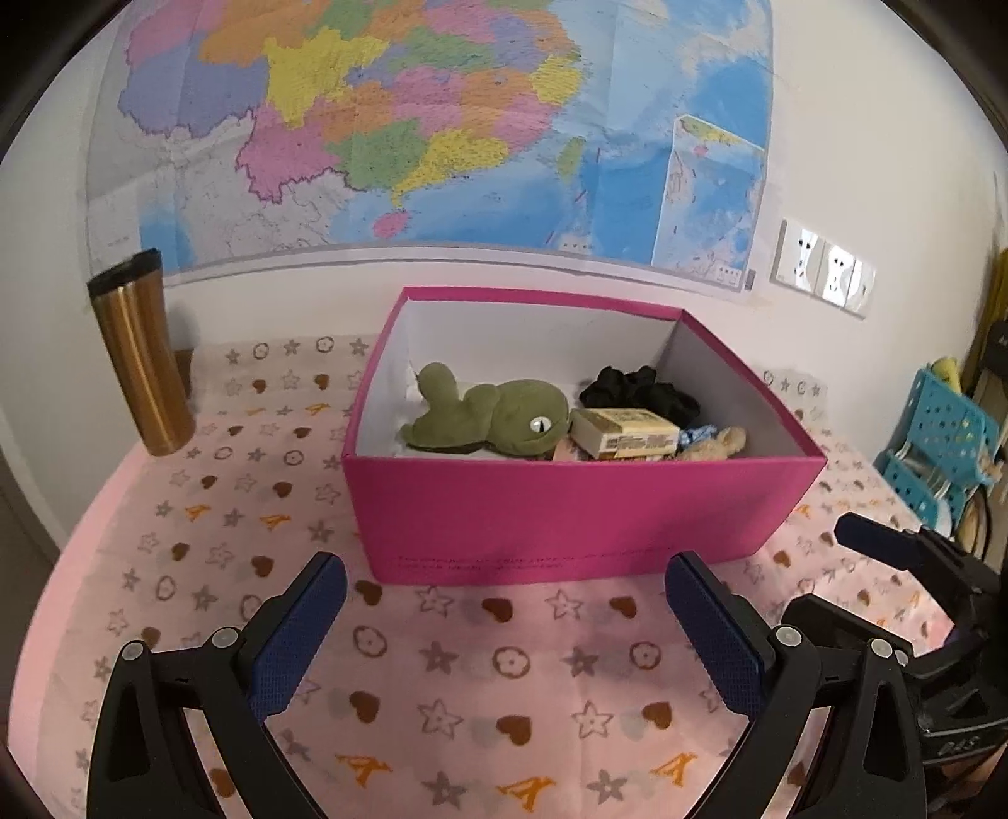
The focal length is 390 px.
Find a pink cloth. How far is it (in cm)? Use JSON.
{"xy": [554, 700], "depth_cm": 17.2}
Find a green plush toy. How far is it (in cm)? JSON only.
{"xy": [520, 419], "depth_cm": 28.7}
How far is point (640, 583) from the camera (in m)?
0.238
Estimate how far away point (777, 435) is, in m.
0.244
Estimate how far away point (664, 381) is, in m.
0.416
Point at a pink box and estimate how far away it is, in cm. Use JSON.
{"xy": [481, 518], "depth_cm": 18.7}
